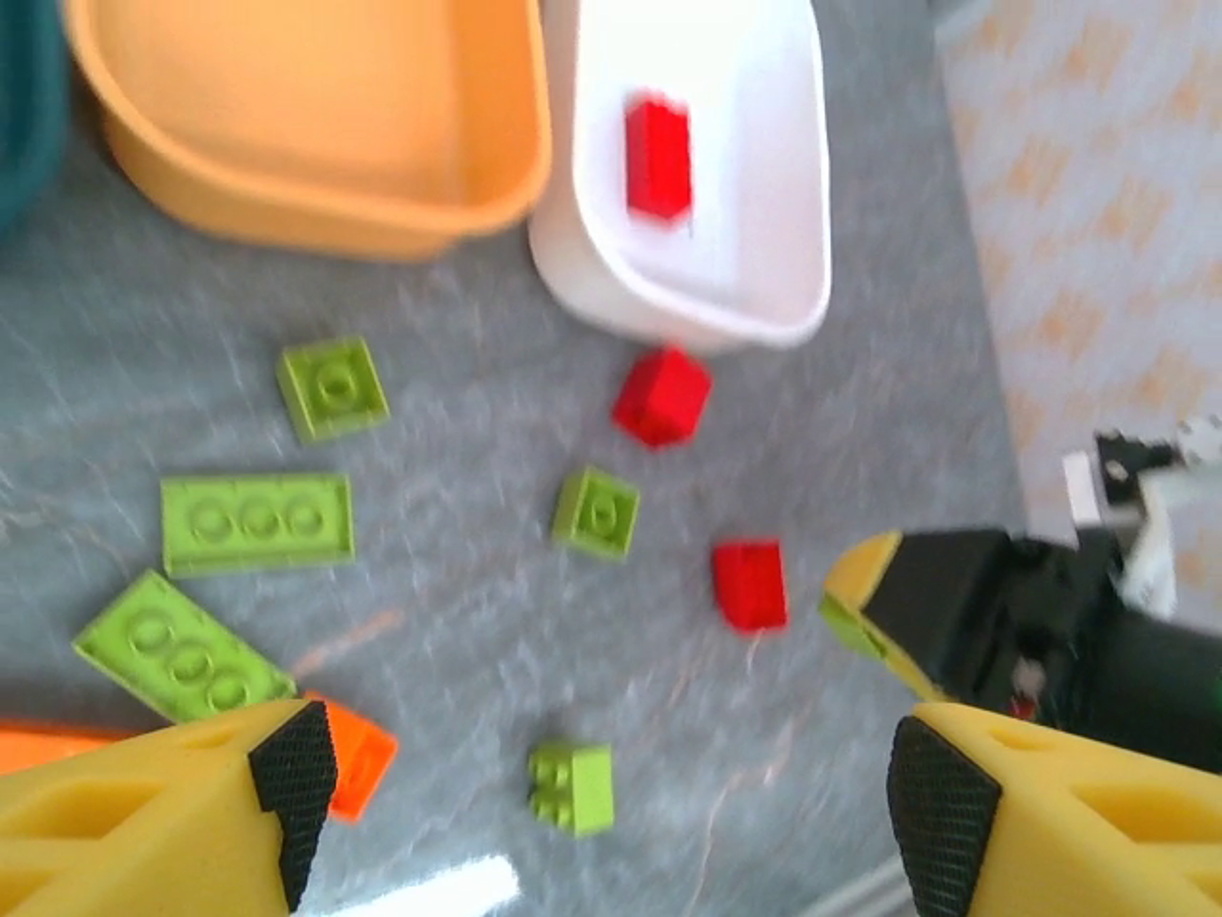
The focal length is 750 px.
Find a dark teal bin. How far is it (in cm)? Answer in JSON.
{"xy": [31, 39], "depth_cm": 21.6}
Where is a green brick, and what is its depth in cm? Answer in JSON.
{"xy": [155, 640], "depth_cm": 24.9}
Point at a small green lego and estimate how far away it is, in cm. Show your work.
Position in the image: (596, 514)
Edges: (560, 500), (635, 524)
Size in pixels = √((635 - 560)² + (524 - 500)²) = 79 px
True size ≈ 3.7 cm
Depth = focal length × true size / size in pixels = 750 × 3.7 / 79 = 35.1 cm
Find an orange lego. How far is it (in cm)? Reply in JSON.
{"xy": [367, 749], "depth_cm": 27.4}
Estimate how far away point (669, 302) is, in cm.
33.1
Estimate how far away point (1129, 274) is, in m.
0.590
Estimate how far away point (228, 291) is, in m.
0.290
